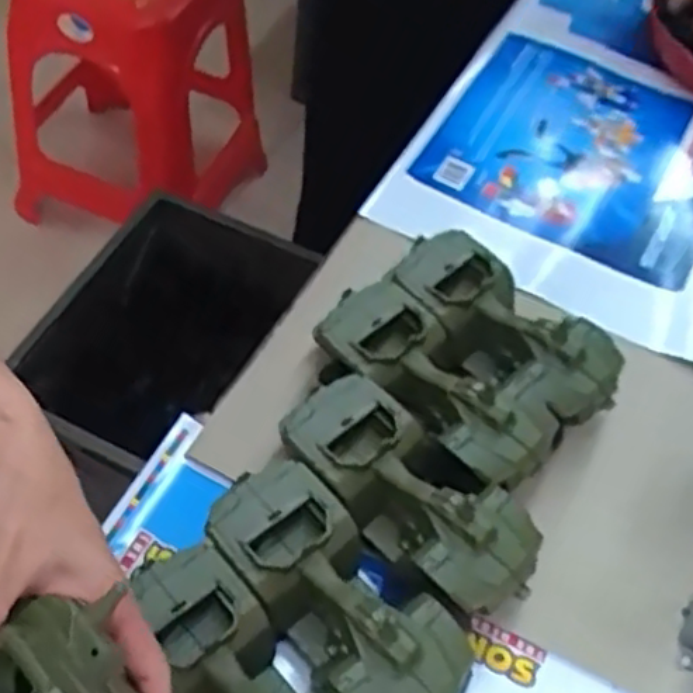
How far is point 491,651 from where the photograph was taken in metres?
0.55

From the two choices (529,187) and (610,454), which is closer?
(610,454)

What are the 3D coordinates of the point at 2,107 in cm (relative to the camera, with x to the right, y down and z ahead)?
(-76.9, -52.8, 189.0)

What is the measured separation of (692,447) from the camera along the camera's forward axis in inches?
26.12

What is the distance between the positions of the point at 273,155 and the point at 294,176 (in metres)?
0.08

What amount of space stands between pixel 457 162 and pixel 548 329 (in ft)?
0.87

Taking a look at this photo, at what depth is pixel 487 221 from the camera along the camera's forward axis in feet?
2.60

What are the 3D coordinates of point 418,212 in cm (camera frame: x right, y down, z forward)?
(6.4, -12.2, 82.5)

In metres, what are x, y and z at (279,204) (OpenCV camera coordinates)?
(-0.160, -0.319, 1.984)

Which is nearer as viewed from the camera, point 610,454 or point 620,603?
point 620,603

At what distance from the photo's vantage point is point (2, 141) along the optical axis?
192.3 centimetres

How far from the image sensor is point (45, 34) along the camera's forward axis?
1302 mm

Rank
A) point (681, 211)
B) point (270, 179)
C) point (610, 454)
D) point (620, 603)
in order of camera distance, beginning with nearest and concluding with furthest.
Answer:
point (620, 603), point (610, 454), point (681, 211), point (270, 179)

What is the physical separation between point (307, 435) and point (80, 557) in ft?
0.77

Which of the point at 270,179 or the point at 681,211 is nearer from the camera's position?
the point at 681,211

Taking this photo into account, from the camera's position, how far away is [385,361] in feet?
1.99

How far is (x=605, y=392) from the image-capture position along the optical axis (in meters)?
0.61

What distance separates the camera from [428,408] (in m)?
0.61

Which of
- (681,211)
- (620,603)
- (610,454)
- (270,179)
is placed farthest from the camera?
(270,179)

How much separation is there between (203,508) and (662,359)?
38.4 cm

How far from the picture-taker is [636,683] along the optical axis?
55.2 cm

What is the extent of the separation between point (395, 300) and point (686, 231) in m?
0.32

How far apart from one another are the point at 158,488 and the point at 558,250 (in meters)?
0.41
